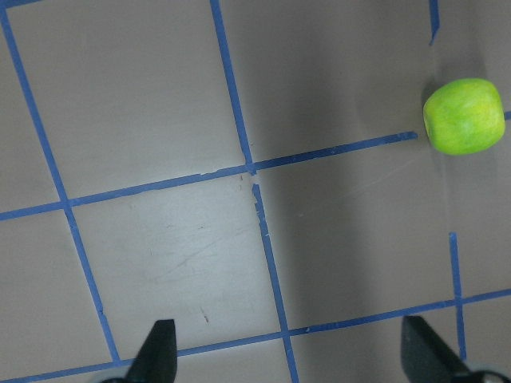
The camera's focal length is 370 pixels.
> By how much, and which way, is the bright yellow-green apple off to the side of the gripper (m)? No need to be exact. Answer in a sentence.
It comes to 0.21m right.
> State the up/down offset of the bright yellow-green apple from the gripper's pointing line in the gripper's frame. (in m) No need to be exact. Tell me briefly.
Estimate: 0.11m up.
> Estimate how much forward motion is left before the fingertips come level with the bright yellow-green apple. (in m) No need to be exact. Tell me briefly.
0.24m forward.
